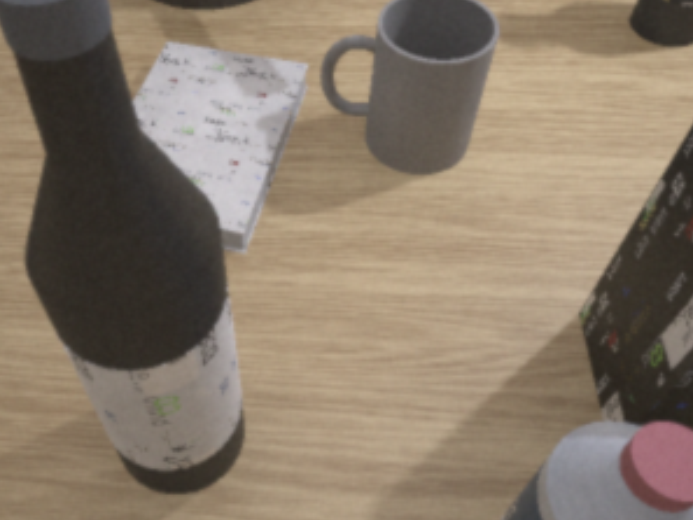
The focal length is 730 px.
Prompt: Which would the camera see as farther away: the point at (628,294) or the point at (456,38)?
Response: point at (456,38)

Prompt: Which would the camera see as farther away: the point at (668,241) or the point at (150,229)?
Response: point at (668,241)

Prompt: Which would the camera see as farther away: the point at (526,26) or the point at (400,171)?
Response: point at (526,26)

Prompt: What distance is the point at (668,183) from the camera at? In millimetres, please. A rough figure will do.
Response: 379

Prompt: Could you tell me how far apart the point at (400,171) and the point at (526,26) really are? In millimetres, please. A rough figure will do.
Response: 211

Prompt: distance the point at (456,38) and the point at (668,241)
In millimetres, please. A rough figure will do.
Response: 234

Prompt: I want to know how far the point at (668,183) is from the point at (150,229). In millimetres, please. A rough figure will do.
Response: 262

